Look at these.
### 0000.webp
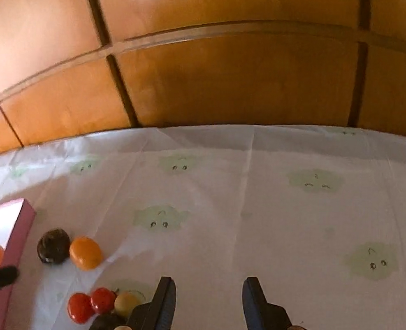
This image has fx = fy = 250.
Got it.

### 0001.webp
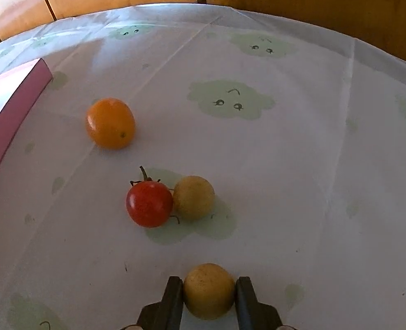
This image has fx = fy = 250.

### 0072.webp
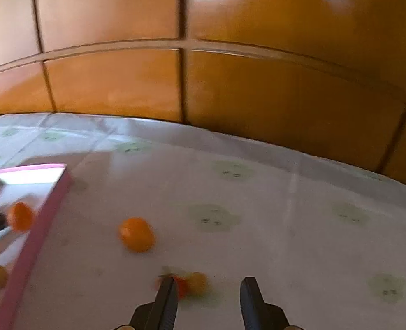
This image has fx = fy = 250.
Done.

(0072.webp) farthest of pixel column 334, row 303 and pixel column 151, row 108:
pixel column 151, row 108
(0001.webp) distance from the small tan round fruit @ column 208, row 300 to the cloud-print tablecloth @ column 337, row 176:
0.111 m
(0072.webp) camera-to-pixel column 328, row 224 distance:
0.287 m
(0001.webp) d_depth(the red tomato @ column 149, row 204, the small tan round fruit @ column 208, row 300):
0.028 m
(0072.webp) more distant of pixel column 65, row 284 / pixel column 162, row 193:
pixel column 162, row 193
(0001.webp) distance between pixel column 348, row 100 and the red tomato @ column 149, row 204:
0.178 m
